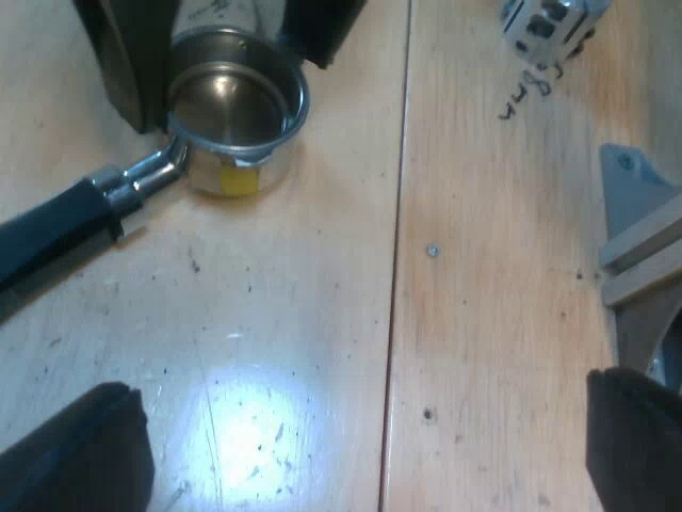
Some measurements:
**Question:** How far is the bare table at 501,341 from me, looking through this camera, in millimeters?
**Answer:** It's 270 mm away.

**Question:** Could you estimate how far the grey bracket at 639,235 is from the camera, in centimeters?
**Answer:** About 26.8 cm.

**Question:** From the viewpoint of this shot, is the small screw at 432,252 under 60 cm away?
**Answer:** Yes.

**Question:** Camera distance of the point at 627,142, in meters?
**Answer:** Around 0.323 m.

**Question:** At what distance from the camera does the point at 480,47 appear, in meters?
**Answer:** Depth: 0.325 m.

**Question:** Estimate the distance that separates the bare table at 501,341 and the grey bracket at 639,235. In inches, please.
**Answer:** I get 2.8 in.

